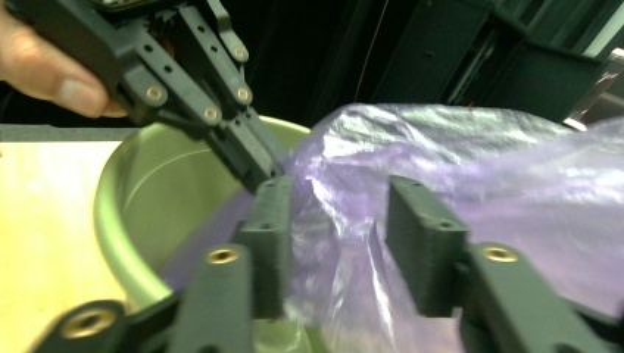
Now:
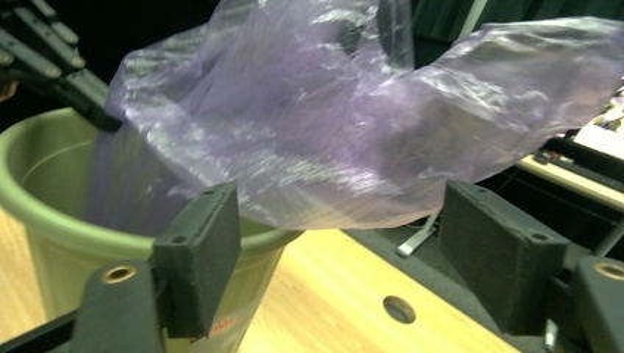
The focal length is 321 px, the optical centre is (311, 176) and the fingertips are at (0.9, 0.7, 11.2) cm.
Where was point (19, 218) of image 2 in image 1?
[115, 275]
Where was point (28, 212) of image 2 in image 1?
[123, 271]
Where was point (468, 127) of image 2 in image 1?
out of view
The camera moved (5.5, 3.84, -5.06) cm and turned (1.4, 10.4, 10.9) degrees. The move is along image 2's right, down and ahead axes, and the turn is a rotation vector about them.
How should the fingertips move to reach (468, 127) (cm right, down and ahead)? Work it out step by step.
Match in image 1: out of view, so can't triangulate
Depth by eye: about 11.9 cm
Right of the camera = (x - centre x) * depth / focal length = (468 - 311) * 11.9 / 321 = 5.8 cm
Down from the camera = (y - centre y) * depth / focal length = (127 - 176) * 11.9 / 321 = -1.8 cm
Offset = (right, down, depth) - fingertips = (5.8, -1.8, 11.9) - (0.9, 0.7, 11.2) = (4.9, -2.5, 0.7) cm
Is that point where the fingertips would close? no
